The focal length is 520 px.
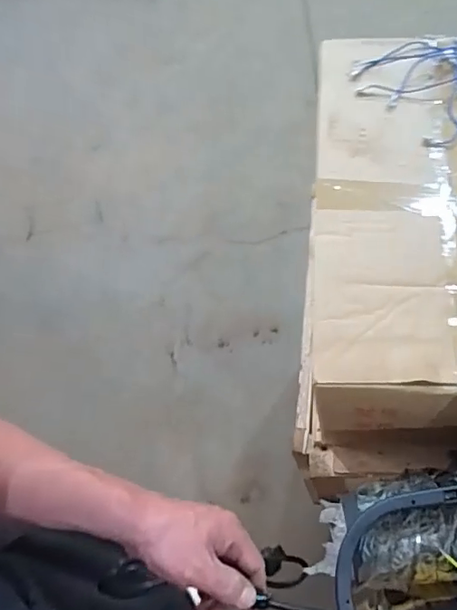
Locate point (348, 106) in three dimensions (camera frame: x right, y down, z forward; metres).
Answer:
(0.168, -0.275, 0.692)

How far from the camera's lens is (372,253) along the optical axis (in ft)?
1.93

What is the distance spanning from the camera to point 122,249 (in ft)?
6.20

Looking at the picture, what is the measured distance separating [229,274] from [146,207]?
44.1 cm

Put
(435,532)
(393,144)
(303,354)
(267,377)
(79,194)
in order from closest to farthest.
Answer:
(435,532), (393,144), (303,354), (267,377), (79,194)

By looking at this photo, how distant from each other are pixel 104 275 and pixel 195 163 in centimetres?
56.4

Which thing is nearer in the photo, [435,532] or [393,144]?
[435,532]

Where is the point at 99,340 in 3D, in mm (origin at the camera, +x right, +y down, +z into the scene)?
(-381, 108, 1760)

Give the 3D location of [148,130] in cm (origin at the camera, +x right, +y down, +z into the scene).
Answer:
(-29.3, -70.5, 219.7)

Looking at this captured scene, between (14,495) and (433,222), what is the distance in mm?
505

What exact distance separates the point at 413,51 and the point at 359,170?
234 millimetres

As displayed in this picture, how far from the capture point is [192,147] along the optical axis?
82.96 inches

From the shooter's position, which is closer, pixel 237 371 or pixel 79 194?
pixel 237 371

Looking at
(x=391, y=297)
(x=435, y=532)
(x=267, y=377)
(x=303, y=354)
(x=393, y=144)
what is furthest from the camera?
(x=267, y=377)

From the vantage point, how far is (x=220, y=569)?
47.9cm

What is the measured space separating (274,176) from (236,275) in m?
0.44

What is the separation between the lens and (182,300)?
5.714 feet

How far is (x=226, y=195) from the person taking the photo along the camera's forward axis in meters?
1.93

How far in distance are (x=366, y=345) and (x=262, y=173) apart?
4.902ft

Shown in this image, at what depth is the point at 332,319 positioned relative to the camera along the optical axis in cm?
55.3

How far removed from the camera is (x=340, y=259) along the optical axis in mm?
586

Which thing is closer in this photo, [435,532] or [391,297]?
[435,532]

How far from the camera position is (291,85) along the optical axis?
80.00 inches
